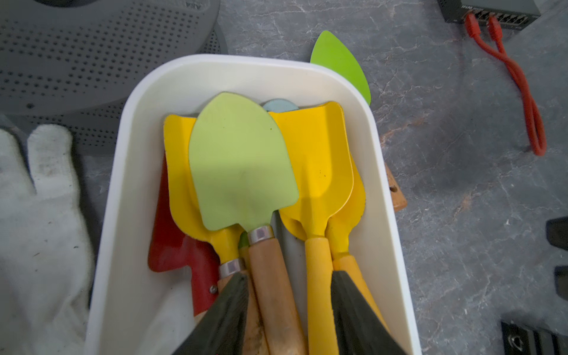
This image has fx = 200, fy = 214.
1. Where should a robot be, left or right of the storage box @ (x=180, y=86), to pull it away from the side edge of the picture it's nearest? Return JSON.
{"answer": "right"}
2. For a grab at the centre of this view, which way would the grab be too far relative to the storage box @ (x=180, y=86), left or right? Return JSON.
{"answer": "right"}
